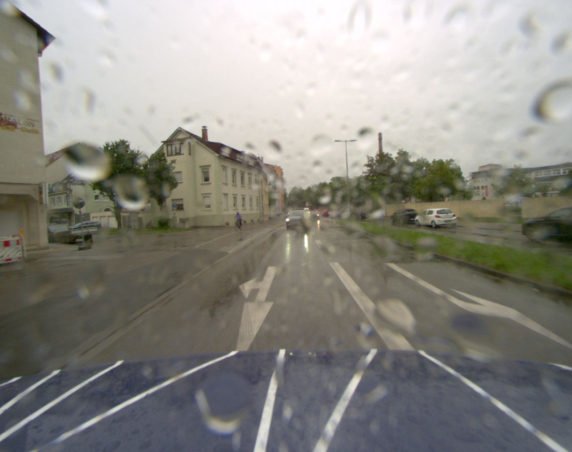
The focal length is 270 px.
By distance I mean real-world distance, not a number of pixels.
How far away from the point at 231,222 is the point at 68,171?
4811 cm

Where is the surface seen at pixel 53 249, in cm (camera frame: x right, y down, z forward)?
(-1428, 138, 1653)

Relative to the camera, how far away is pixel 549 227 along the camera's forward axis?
38.1 ft

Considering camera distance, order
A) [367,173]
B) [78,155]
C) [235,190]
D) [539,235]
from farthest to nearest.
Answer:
1. [78,155]
2. [367,173]
3. [235,190]
4. [539,235]

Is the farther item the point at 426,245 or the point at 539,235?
the point at 539,235

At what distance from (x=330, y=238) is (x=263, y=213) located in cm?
3182

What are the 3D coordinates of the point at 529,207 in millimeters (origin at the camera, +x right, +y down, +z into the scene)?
(21716, -1723, 24278)

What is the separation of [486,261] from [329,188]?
71928 millimetres

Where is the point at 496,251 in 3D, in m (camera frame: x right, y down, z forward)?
(6.49, 0.78, 8.47)

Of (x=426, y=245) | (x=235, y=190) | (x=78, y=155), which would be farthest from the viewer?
(x=78, y=155)

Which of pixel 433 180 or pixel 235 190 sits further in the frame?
pixel 235 190

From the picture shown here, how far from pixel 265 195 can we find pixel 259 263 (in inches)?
1692

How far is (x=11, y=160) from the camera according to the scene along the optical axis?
13.8m

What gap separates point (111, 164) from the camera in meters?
31.1

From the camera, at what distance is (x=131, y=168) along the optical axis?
31758 mm

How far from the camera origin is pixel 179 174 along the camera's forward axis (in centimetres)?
3364

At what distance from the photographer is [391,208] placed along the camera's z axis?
138 feet

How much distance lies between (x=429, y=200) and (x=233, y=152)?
2728 centimetres

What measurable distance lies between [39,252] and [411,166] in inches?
2389

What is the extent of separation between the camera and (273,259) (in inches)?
369

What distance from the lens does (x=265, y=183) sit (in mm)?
50733

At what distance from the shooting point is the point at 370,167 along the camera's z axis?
53523mm

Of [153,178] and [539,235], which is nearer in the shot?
[539,235]
